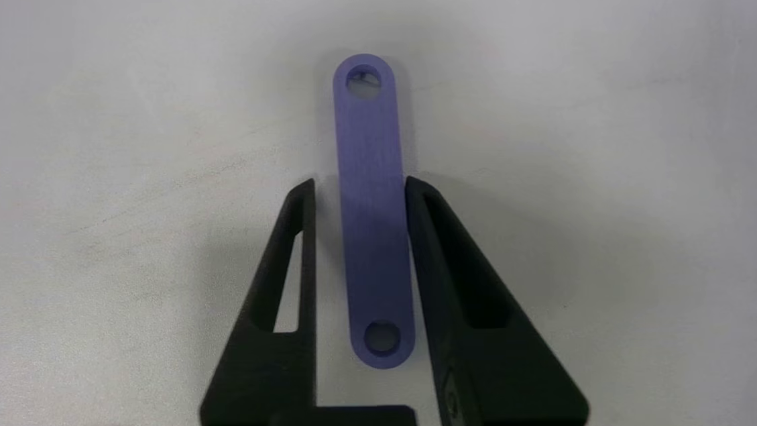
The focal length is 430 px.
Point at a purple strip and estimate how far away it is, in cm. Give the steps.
Pixel: (371, 208)
Endpoints: (363, 53), (384, 369)
Apparent size = sqrt((384 - 363)**2 + (369 - 53)**2) = 317 px
Physical size ~ 8.8 cm
Distance = focal length * physical size / apparent size = 430 * 8.8 / 317 = 11.9 cm
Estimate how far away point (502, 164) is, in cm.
12.6
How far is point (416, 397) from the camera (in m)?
0.123
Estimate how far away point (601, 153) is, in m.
0.125
